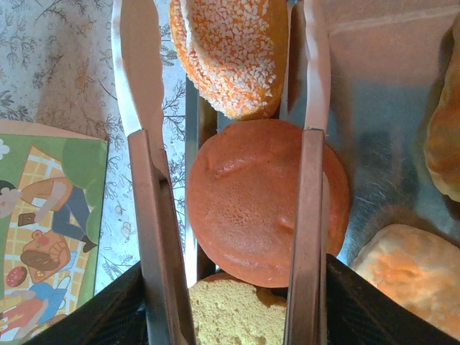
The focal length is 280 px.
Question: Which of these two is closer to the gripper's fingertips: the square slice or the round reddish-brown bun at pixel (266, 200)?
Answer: the round reddish-brown bun

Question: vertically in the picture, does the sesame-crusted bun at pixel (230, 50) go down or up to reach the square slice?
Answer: down

